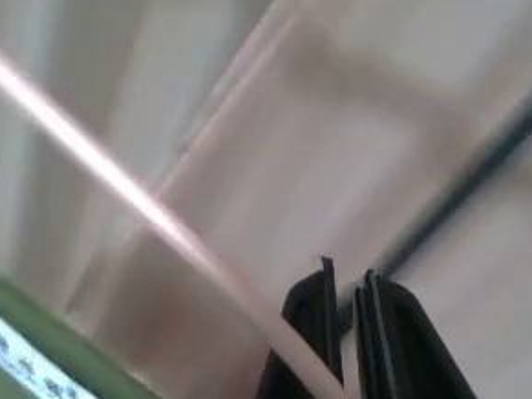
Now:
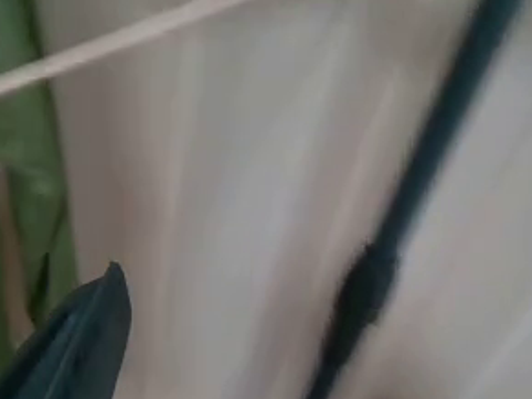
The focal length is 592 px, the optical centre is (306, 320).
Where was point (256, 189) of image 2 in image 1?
[295, 224]
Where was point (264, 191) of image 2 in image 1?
[300, 228]
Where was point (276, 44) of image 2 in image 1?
[347, 133]
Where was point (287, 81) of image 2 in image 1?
[346, 159]
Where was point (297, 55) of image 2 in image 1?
[359, 145]
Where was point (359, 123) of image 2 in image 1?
[386, 207]
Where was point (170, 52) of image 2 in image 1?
[272, 109]
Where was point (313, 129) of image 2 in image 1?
[352, 198]
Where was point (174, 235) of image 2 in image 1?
[221, 233]
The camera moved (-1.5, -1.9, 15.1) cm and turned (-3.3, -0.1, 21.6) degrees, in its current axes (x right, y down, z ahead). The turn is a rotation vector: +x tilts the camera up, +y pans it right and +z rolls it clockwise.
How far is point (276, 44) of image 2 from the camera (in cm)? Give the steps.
Same point in image 1: (347, 133)
Lens distortion: small
With the camera's turn undone = (347, 133) rotated by (3.3, 0.1, -21.6) degrees = (269, 93)
Shift in y = 93 − 44 = 49 px
Pixels from centre = 93 − 320 = -227 px
Depth = (focal length × move down − pixels from centre × move ahead) / shift = (592 × (-1.9) − (-227) × 15.1) / 49 = (-1124.8 − (-3427.7)) / 49 = 2302.9 / 49 = 47.0 cm
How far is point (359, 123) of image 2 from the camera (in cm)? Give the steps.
Same point in image 1: (386, 207)
Lens distortion: small
With the camera's turn undone = (386, 207) rotated by (3.3, 0.1, -21.6) degrees = (334, 150)
Shift in y = 150 − 123 = 27 px
Pixels from centre = 150 − 320 = -170 px
Depth = (focal length × move down − pixels from centre × move ahead) / shift = (592 × (-1.9) − (-170) × 15.1) / 27 = (-1124.8 − (-2567)) / 27 = 1442.2 / 27 = 53.4 cm
